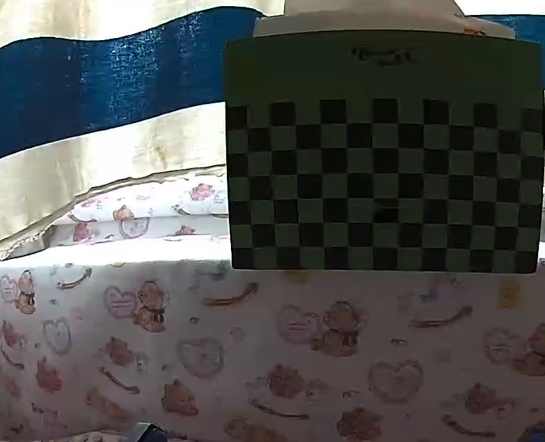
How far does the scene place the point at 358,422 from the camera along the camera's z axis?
25.2 centimetres

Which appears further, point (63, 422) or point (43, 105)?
point (63, 422)

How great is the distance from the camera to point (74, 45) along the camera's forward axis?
0.759 feet

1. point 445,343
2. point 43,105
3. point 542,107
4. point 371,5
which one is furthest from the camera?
point 371,5

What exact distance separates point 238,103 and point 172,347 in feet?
0.553

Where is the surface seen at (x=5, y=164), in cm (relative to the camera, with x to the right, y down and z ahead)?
(-14.5, -3.8, 19.3)

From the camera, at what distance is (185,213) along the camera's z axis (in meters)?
0.385

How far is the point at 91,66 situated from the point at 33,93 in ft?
0.179

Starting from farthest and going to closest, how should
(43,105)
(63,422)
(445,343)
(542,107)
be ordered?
(63,422)
(445,343)
(43,105)
(542,107)

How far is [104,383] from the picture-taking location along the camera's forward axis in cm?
30.0

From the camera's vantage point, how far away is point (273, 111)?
0.717 ft

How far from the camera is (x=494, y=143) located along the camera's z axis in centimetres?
19.3

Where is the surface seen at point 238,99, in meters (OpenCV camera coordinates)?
(-0.020, -0.067, 0.222)

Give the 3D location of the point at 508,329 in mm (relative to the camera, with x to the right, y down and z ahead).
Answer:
(144, 63, 220)

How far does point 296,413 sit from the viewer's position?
260mm

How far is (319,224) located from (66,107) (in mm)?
171

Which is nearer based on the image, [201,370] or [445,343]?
[445,343]

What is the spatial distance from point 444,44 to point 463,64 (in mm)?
14

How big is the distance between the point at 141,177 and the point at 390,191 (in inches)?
6.31

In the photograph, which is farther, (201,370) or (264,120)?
(201,370)

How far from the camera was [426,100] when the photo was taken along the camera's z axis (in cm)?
19.9

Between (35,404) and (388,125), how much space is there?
0.366 metres

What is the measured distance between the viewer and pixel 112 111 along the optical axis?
0.856ft
